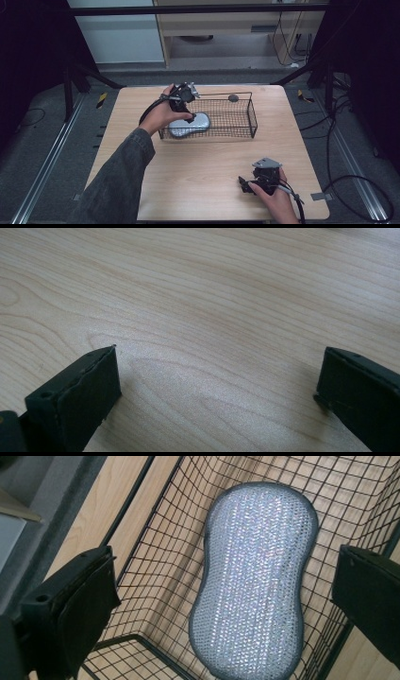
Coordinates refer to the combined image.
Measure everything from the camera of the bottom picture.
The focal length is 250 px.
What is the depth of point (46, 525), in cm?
122.2
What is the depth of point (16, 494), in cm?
134.9
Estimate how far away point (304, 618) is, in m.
0.208
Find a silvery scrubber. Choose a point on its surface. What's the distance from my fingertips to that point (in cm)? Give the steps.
Where the fingertips would meet: pixel (217, 558), depth ≈ 11.4 cm
Silvery scrubber: pixel (256, 579), depth ≈ 20.8 cm
Forward = object depth - fingertip depth = 20.8 - 11.4 = 9.4 cm
Right of the fingertips ≈ 4.1 cm
Down from the fingertips ≈ 2.3 cm
Straight-line distance = √(forward² + right² + down²) = √(9.4² + 4.1² + 2.3²) = 10.5 cm
